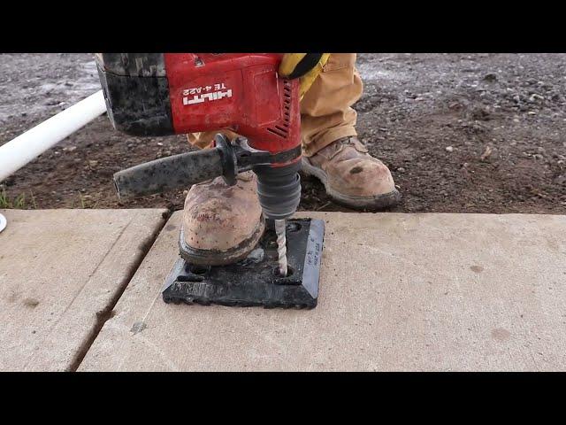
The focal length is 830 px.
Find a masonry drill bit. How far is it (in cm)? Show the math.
Position in the image: (281, 246)
Endpoints: (279, 220), (283, 276)
Size in pixels = √((283 − 279)² + (276 − 220)²) = 56 px
Physical size ≈ 7.3 cm
Distance from the camera = focal length × physical size ÷ size in pixels = 830 × 7.3 ÷ 56 = 108.2 cm
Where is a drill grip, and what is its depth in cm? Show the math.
Position in the image: (169, 173)
Endpoints: (115, 186), (224, 161)
Size in pixels = √((224 − 115)² + (186 − 161)²) = 112 px
Physical size ≈ 12.6 cm
Distance from the camera = focal length × physical size ÷ size in pixels = 830 × 12.6 ÷ 112 = 93.4 cm
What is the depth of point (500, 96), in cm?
177.1
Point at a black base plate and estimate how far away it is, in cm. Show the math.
Position in the image: (256, 274)
Endpoints: (164, 297), (319, 258)
Size in pixels = √((319 − 164)² + (297 − 258)²) = 160 px
Physical size ≈ 21.3 cm
Distance from the camera = focal length × physical size ÷ size in pixels = 830 × 21.3 ÷ 160 = 110.5 cm
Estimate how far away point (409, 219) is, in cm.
125.5
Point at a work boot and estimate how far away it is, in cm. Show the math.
Position in the image: (353, 175)
Endpoints: (303, 157), (398, 201)
Size in pixels = √((398 − 303)² + (201 − 157)²) = 105 px
Physical size ≈ 16.6 cm
Distance from the camera = focal length × physical size ÷ size in pixels = 830 × 16.6 ÷ 105 = 131.2 cm
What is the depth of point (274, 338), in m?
1.030
